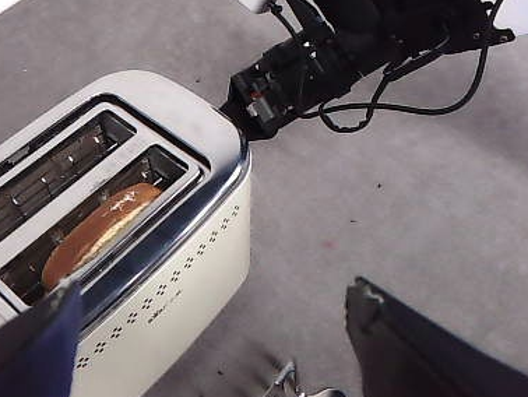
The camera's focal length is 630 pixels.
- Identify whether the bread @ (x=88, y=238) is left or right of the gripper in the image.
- left
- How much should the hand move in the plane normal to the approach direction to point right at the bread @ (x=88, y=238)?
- left by 82 mm, down by 111 mm
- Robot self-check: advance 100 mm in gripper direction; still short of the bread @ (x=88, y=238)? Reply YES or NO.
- YES
